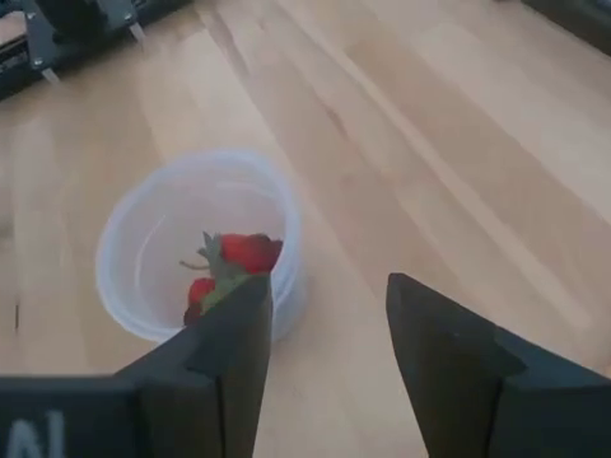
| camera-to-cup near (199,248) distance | 0.255m |
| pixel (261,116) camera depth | 0.353m |
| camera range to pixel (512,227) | 0.257m |
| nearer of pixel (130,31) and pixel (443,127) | Pixel (443,127) |
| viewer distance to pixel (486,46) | 0.335m |
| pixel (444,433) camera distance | 0.074m |
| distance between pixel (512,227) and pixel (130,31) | 0.439m |
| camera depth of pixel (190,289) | 0.255m |
